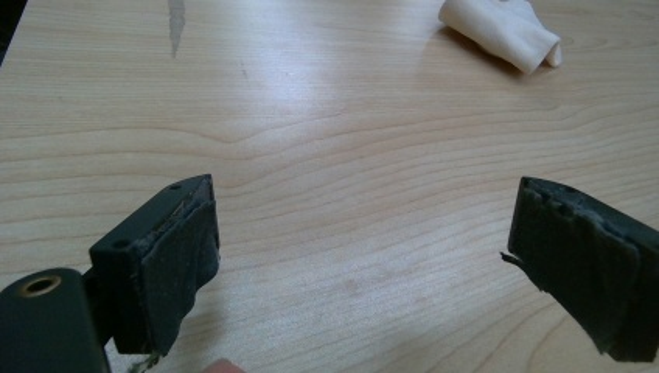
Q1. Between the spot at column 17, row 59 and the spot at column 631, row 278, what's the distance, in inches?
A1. 9.0 in

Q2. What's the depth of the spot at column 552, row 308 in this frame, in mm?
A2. 130 mm

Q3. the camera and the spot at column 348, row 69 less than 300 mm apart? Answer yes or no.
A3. yes

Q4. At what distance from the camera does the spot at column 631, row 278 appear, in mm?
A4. 60 mm

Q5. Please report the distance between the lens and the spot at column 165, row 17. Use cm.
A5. 19.7 cm

